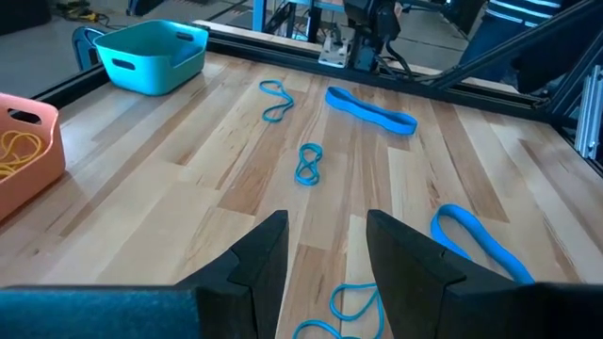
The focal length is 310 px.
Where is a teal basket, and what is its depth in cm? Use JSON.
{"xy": [152, 71], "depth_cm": 39.0}
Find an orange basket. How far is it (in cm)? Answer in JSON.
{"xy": [22, 185], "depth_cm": 23.9}
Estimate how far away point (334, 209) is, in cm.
30.6
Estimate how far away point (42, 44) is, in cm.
245.9
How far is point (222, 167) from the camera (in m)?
0.329
